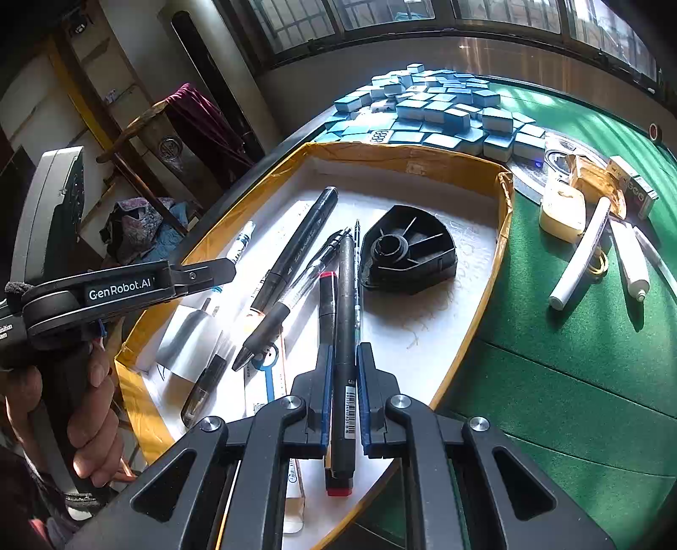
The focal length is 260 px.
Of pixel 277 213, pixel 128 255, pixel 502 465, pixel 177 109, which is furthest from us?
pixel 128 255

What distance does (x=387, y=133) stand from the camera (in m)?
0.288

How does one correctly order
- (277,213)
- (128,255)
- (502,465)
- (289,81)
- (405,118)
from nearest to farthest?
(502,465) < (277,213) < (405,118) < (128,255) < (289,81)

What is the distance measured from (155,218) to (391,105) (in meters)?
1.401

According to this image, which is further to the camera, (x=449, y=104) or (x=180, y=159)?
(x=180, y=159)

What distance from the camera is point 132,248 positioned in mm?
1104

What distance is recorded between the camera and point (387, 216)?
0.181 m

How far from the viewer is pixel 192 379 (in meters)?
0.163

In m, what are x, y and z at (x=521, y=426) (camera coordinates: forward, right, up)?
(0.108, 0.106, -0.082)

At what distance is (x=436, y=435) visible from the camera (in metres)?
0.062

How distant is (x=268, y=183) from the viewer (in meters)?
0.247

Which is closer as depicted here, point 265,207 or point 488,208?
point 488,208

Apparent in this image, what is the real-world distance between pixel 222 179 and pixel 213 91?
0.832m

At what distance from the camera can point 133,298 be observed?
0.287ft

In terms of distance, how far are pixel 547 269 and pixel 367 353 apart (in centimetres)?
15.8

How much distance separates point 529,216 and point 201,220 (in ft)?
1.345

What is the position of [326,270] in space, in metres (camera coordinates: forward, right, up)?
(0.194, -0.011, 0.012)

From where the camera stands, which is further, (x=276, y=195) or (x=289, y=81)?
(x=289, y=81)

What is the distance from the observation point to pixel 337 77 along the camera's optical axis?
3.761 feet

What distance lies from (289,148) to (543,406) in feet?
1.470

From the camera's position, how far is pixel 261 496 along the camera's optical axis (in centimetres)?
4.2

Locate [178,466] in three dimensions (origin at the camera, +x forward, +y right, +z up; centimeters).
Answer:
(4.8, -4.4, -4.9)

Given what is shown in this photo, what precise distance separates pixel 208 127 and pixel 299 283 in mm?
992
